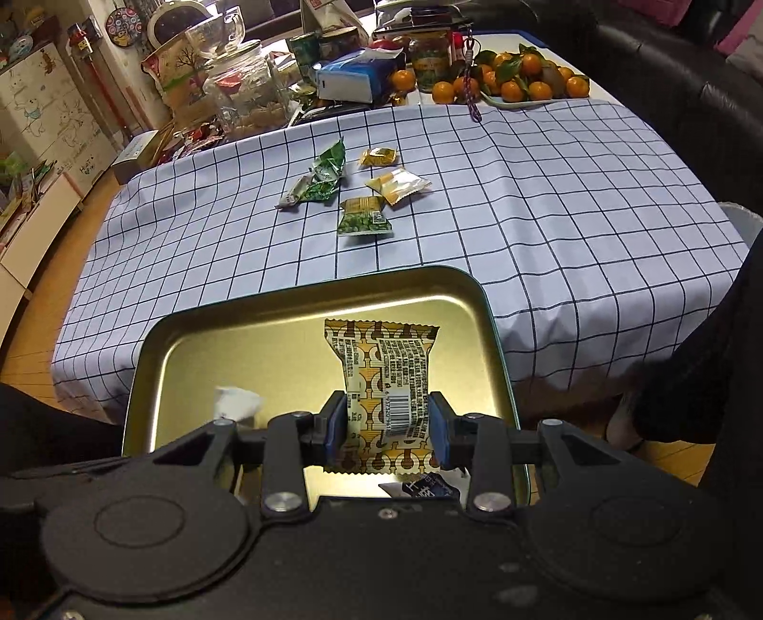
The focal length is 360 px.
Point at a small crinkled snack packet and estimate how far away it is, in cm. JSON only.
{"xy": [385, 358], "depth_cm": 13.6}
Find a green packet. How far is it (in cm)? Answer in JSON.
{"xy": [361, 218], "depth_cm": 34.8}
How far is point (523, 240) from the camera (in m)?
0.32
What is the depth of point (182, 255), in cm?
42.5
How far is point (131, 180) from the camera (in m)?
0.50
